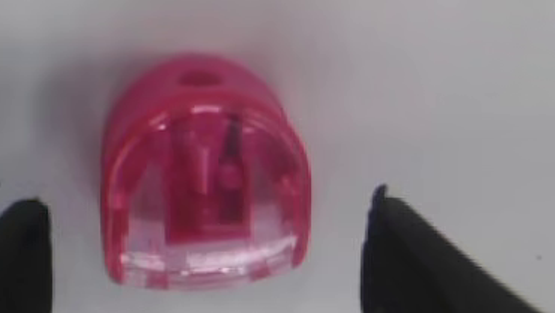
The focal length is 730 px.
gripper opening for the pink sharpener at (x=204, y=172) = 3.5 cm
the pink sharpener at (x=204, y=172) distance from lens = 12.0 cm
